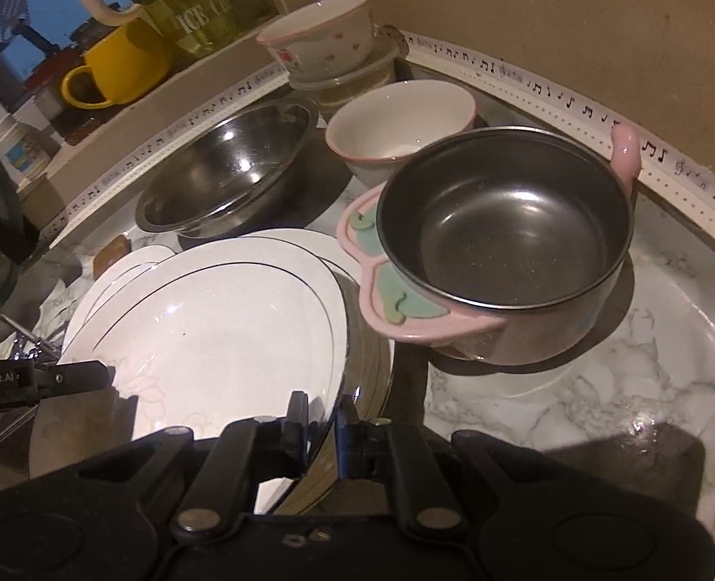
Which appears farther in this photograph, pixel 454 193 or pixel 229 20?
pixel 229 20

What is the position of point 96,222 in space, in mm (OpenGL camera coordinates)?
(-298, 82, -395)

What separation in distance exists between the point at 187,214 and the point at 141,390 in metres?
0.22

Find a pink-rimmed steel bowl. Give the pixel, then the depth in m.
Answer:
[509,240], 0.214 m

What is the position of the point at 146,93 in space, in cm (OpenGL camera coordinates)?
(-22.1, 21.6, -35.9)

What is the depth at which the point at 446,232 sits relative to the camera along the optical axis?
0.22 meters

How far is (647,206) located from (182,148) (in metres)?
0.41

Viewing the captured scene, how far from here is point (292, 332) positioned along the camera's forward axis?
0.17 metres

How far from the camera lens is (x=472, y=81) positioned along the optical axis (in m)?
0.28

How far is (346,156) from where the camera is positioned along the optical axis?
0.26 m

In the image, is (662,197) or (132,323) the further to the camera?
(132,323)

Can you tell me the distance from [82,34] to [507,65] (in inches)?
15.92

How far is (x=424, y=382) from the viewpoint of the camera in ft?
0.69

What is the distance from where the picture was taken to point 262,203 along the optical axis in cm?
30.3

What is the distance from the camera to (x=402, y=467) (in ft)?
0.24

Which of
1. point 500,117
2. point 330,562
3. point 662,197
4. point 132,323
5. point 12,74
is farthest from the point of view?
point 12,74

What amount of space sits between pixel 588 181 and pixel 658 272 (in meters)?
0.08

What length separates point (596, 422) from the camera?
0.17m
